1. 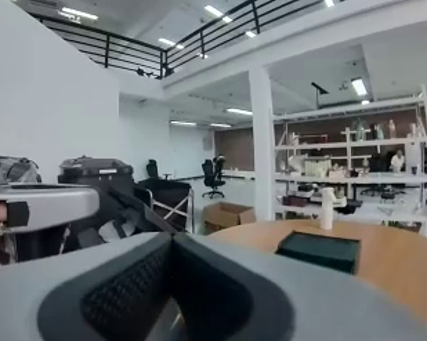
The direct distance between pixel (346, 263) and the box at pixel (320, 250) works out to 0.10 m.
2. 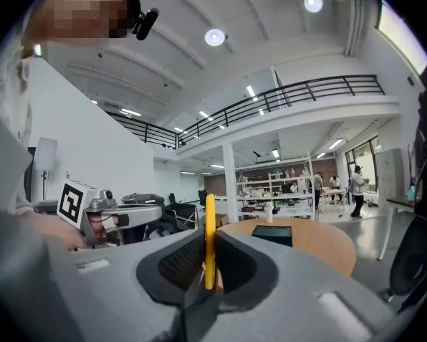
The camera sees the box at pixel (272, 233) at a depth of 0.56 m.
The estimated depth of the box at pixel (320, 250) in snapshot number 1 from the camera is 0.65 m.
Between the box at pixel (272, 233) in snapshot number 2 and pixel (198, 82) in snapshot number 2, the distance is 5.37 m.
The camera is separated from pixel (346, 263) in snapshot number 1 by 0.56 m.
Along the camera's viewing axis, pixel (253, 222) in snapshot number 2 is 1.00 m out.
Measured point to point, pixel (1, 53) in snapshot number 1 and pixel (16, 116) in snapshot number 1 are 0.61 m apart.
